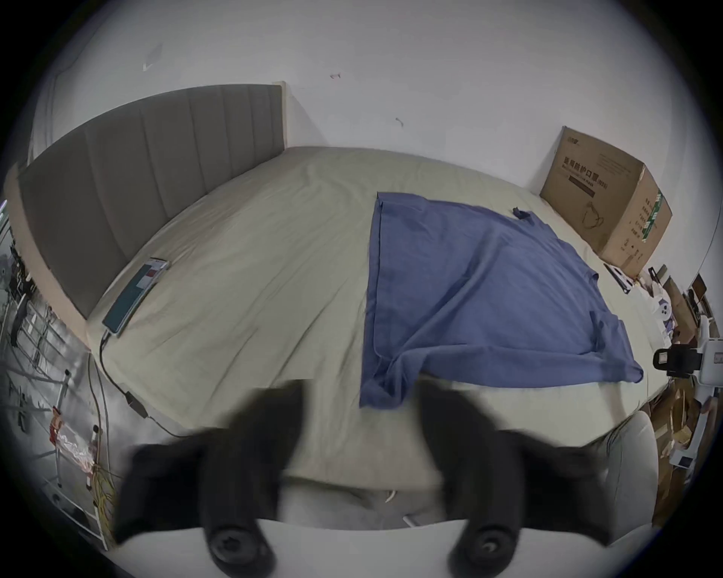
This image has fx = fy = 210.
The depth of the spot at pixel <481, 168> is 0.910 m.
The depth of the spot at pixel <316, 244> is 0.330 m.
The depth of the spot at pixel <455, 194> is 0.558 m.
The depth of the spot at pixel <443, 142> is 0.858 m.
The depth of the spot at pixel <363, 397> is 0.179 m.
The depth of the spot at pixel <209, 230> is 0.352 m.
